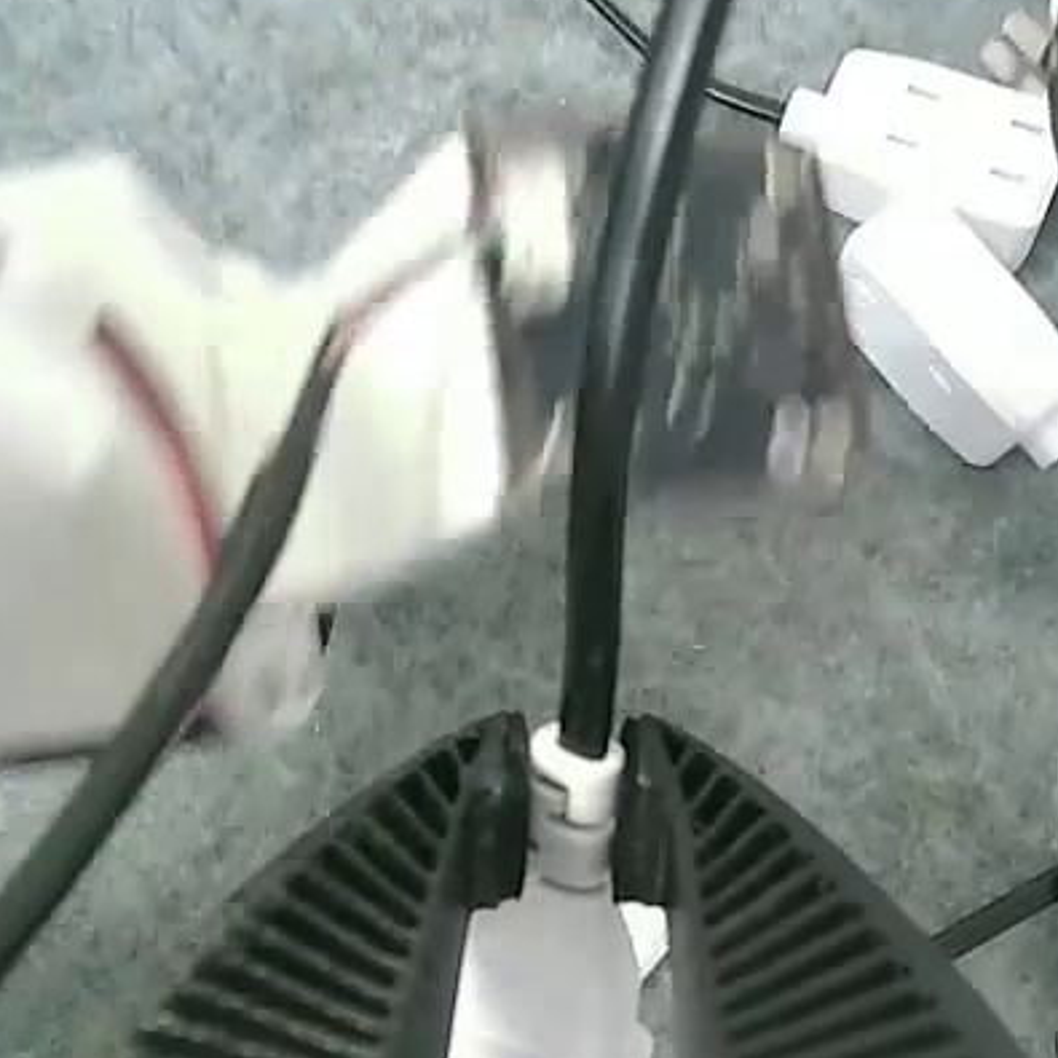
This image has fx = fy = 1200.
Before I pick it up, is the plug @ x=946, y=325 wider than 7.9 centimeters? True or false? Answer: False
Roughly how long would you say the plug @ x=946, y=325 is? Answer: About 5.6 centimeters
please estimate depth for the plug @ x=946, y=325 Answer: About 22.2 centimeters
